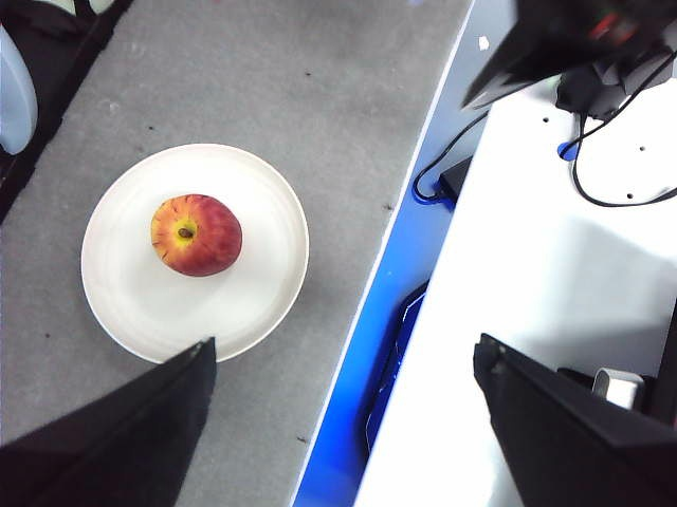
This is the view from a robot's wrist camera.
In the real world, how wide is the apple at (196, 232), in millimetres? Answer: approx. 72 millimetres
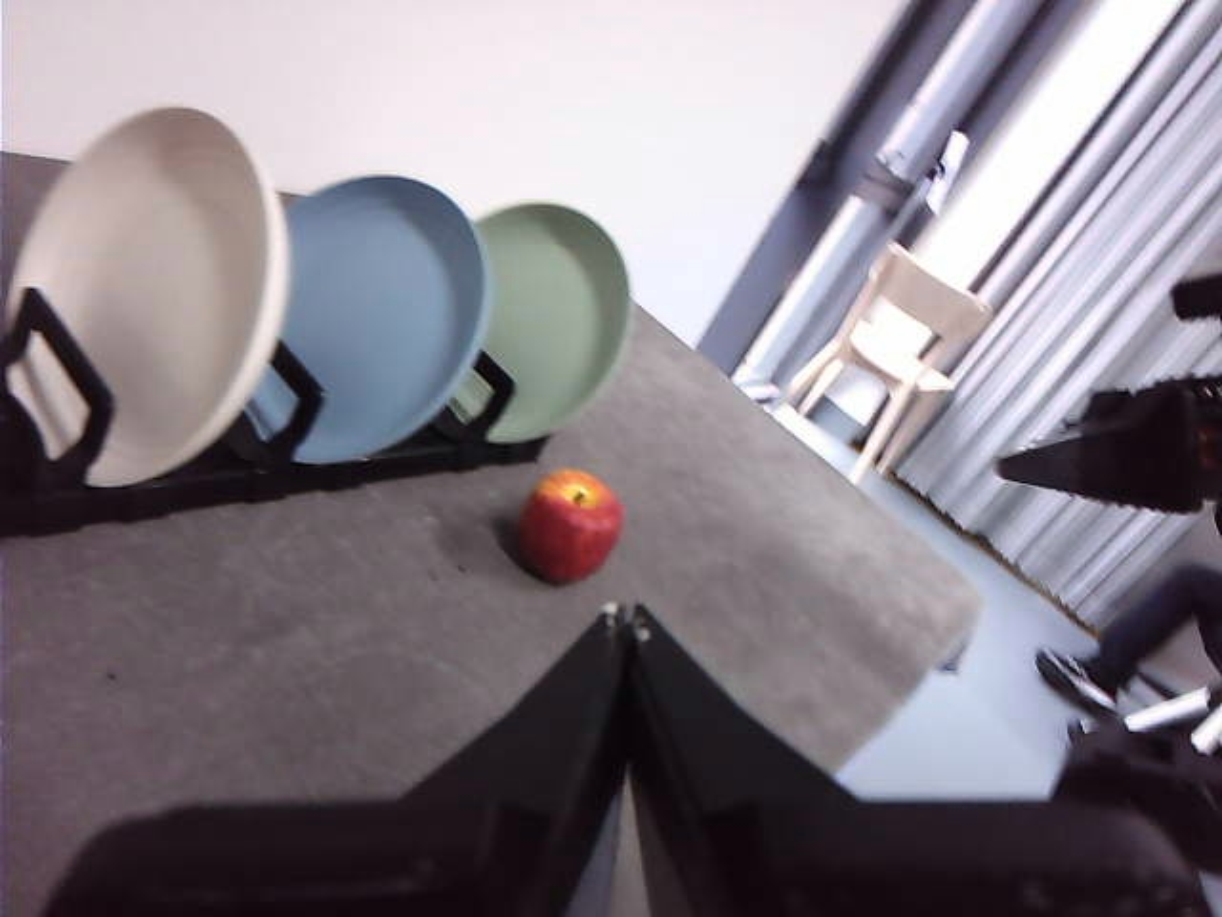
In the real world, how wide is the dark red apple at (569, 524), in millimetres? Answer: approx. 66 millimetres
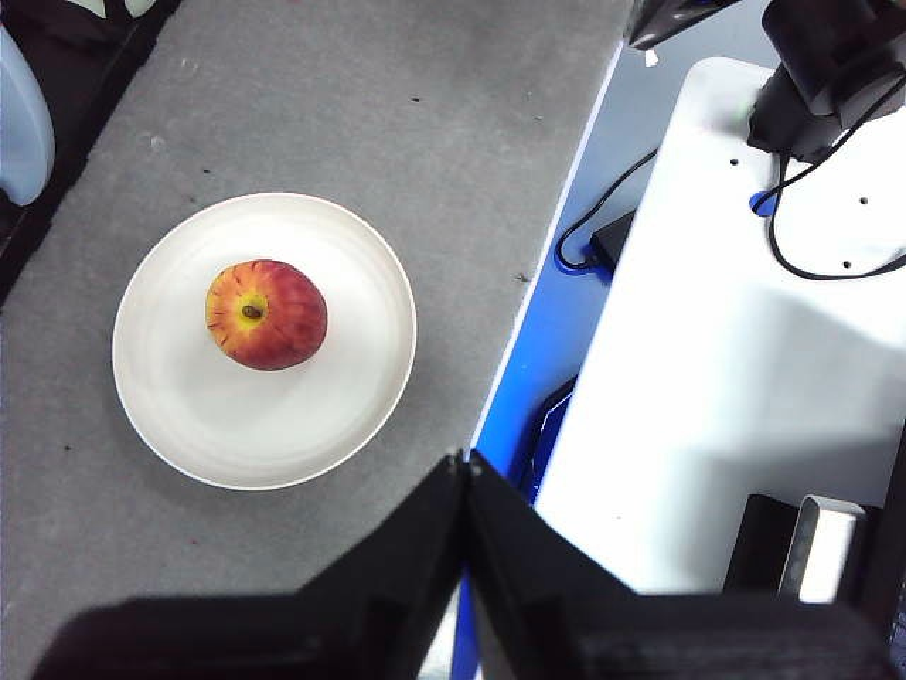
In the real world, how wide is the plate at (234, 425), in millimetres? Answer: approx. 197 millimetres
